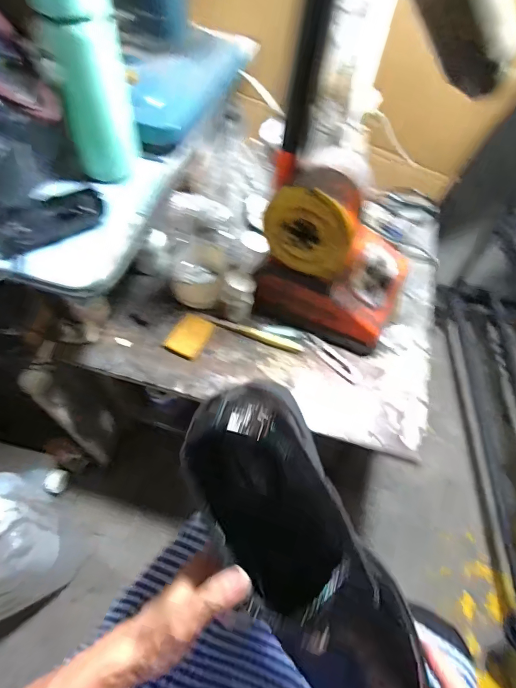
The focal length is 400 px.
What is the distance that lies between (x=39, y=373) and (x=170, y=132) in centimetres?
38.2

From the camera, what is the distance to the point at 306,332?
630 mm

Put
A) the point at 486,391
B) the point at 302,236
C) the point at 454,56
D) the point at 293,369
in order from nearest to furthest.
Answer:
the point at 454,56 < the point at 302,236 < the point at 293,369 < the point at 486,391

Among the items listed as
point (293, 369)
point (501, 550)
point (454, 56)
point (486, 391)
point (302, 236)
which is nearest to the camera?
point (454, 56)

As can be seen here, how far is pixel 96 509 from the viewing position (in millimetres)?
831

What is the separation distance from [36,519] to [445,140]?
3.372 ft

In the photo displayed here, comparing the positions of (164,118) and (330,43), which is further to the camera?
(330,43)

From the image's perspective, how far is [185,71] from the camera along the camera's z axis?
22.39 inches

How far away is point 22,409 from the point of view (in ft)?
2.605

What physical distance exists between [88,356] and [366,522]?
0.684 meters

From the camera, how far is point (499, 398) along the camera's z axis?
3.194 ft

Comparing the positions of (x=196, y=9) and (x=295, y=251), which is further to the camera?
(x=196, y=9)

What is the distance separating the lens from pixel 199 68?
583mm

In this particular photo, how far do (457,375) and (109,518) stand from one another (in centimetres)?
90.9

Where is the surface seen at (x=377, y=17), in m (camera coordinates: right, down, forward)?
(0.187, -0.509, 0.618)

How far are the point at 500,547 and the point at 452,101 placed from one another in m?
0.873

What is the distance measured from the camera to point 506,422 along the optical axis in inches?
37.09

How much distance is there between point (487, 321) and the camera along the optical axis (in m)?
1.063

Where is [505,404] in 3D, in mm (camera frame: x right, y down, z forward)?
(599, 146, 958)

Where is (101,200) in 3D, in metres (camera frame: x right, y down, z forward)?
(-0.177, -0.162, 0.449)

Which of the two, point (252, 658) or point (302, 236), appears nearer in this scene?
point (252, 658)

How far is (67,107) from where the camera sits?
431 millimetres

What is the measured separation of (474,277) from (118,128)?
2.949 feet
